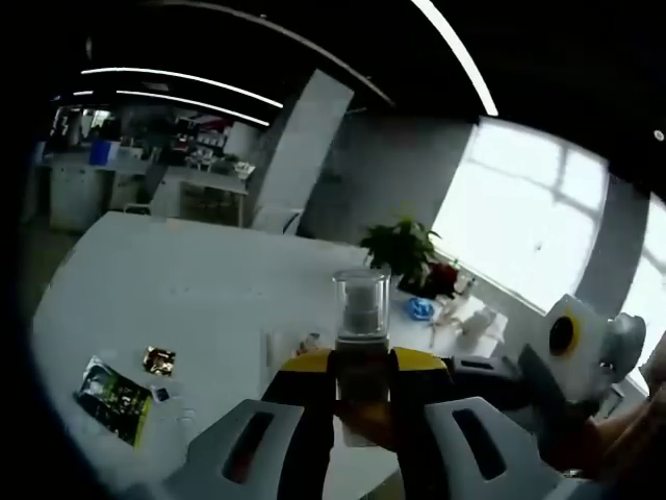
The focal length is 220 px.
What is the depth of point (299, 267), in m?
0.908
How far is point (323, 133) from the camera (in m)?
2.550
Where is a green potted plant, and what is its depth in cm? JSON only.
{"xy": [401, 247], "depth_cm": 96.3}
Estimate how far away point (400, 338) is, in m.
0.679
